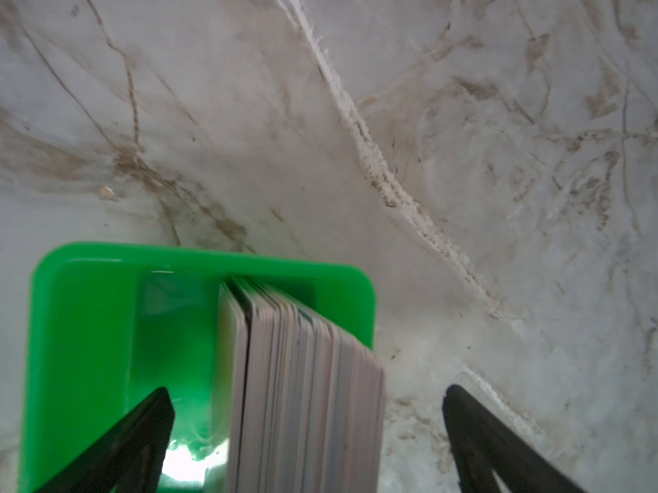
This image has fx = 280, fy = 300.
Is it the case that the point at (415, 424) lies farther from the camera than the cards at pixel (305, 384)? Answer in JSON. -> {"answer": true}
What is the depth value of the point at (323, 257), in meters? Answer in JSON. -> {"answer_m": 0.127}
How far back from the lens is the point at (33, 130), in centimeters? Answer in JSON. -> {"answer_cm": 9.5}
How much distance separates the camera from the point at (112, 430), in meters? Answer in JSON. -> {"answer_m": 0.070}
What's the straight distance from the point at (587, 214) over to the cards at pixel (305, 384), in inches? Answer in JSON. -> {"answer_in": 7.4}
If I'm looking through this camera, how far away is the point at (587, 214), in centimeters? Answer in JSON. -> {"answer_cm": 16.9}
